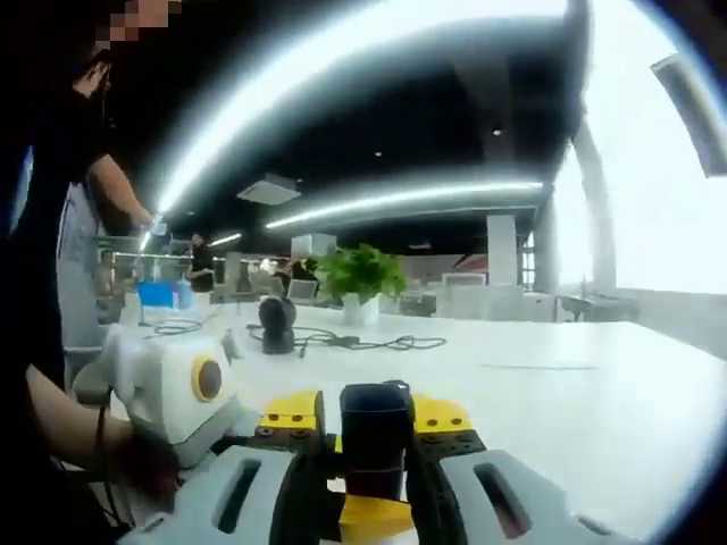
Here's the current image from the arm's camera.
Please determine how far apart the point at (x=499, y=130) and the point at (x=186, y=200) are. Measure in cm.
506.1 centimetres
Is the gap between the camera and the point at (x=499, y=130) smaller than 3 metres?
yes
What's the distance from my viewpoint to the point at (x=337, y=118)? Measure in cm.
210.8 centimetres
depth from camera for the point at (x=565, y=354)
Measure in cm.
42.8 centimetres
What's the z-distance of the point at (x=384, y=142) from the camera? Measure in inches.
100.8 inches
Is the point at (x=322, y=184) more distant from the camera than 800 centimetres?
no
